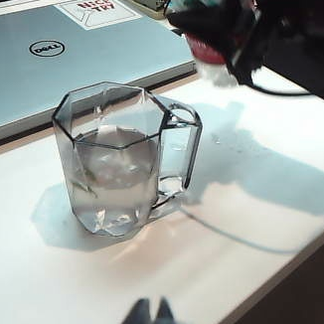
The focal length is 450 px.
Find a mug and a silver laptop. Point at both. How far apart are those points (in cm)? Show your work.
Mug: pixel (120, 157), depth ≈ 30.1 cm
Silver laptop: pixel (20, 60), depth ≈ 51.0 cm
Difference in the image plane ≈ 17.8 cm
Depth difference = 51.0 - 30.1 = 20.9 cm
Distance = sqrt(difference in the image plane^2 + depth difference^2) = sqrt(17.8^2 + 20.9^2) = 27.5 cm
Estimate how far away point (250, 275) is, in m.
0.35
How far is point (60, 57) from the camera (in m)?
0.52
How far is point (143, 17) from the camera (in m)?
0.63
